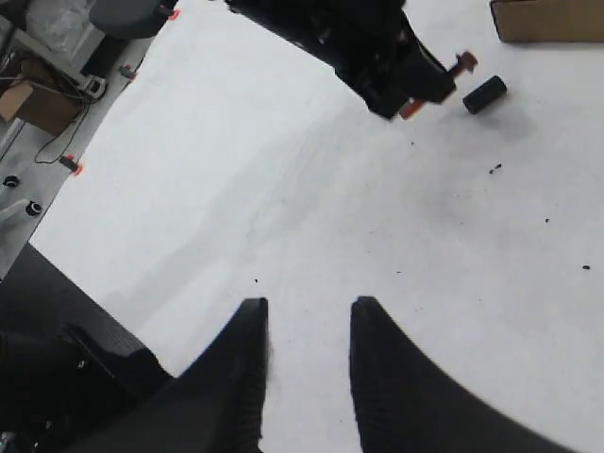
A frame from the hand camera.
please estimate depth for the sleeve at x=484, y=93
approximately 15.9 in

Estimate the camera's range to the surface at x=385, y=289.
approximately 15.5 in

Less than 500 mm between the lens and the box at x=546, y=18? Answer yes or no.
yes

